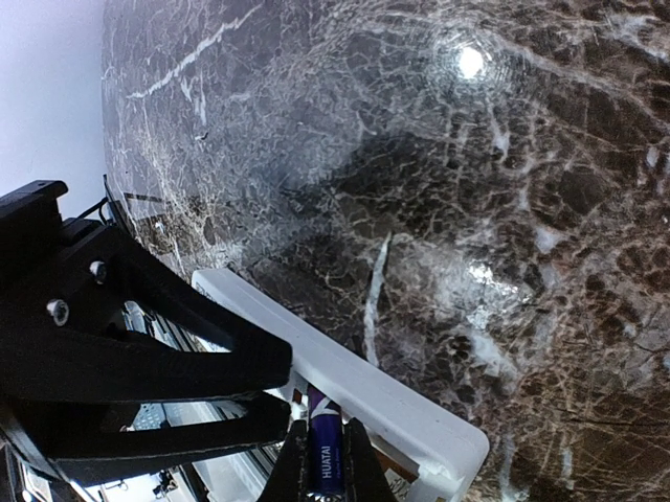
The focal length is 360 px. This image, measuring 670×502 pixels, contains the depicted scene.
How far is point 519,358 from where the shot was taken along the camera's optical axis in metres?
0.069

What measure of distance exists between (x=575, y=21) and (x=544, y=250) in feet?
0.144

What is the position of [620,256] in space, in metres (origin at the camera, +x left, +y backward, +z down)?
(-0.052, -0.049, 0.001)

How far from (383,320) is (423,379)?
2.0 centimetres

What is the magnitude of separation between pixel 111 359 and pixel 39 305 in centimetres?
2.6

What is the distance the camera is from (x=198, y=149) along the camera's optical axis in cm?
17.8

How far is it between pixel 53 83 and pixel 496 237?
67.7cm

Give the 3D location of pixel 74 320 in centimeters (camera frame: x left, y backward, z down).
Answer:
(6.9, -8.1, 1.9)

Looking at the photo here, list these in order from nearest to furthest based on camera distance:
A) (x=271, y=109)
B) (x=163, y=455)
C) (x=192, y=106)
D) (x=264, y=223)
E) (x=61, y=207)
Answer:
(x=163, y=455), (x=271, y=109), (x=264, y=223), (x=192, y=106), (x=61, y=207)

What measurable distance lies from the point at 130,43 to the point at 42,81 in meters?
0.329

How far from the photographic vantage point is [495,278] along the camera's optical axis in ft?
0.231

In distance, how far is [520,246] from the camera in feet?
0.212

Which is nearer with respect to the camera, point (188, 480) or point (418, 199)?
point (418, 199)

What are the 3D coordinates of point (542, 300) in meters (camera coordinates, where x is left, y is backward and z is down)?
(-0.044, -0.063, 0.010)

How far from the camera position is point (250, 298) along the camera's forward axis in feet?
0.468

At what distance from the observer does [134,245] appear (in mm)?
104

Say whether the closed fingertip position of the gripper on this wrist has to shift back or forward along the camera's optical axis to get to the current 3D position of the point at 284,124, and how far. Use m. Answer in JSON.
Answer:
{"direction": "forward", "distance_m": 0.021}

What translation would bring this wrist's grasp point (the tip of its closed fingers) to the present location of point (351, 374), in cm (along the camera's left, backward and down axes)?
(-0.7, -0.8, -1.6)

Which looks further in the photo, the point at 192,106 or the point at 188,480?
the point at 188,480

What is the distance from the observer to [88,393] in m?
0.067

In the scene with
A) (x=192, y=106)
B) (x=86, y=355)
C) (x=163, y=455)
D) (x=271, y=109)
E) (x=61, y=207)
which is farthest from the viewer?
(x=61, y=207)

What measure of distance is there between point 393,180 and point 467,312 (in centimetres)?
3.7

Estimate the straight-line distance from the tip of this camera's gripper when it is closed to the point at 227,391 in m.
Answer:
0.032

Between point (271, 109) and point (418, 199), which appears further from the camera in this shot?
point (271, 109)

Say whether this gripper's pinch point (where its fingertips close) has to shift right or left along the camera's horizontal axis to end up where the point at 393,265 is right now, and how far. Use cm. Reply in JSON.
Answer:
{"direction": "right", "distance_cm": 1.7}

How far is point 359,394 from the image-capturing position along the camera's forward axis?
9.2 cm

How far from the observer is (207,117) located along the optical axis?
0.160m
